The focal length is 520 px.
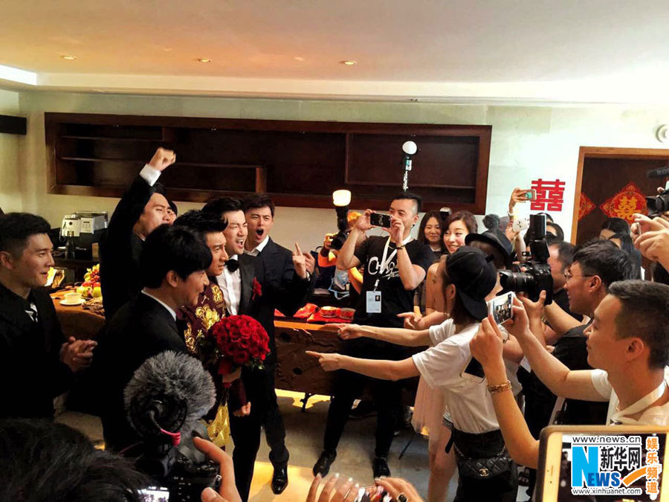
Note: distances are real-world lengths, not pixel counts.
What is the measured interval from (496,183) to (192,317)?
3886 mm

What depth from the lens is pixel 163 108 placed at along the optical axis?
18.3ft

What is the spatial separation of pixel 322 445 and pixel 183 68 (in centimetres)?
331

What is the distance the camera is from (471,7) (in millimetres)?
2396

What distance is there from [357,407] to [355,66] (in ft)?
8.50

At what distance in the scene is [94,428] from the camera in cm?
340

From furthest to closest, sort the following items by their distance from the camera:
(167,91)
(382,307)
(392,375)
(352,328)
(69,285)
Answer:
1. (167,91)
2. (69,285)
3. (382,307)
4. (352,328)
5. (392,375)

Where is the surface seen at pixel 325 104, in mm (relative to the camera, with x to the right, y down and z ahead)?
(-96, -1507, 5316)

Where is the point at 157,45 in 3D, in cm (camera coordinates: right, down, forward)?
(-121, -140, 353)

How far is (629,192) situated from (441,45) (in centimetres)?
366

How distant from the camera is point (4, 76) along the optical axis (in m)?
4.80

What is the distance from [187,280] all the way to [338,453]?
2.03m

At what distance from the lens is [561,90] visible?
457cm

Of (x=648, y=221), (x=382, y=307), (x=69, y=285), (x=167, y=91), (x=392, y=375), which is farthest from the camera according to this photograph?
(x=167, y=91)

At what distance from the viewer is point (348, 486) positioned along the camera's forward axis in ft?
3.06

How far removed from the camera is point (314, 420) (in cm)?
372

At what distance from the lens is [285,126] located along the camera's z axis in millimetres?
5305

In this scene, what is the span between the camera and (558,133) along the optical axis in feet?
16.5

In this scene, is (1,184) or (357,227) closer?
(357,227)

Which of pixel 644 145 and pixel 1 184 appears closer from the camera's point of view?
pixel 644 145

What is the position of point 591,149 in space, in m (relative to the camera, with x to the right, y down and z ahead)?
(2.48, -0.97, 4.98)

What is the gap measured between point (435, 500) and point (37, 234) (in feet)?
6.55

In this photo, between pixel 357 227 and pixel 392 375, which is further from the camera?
pixel 357 227
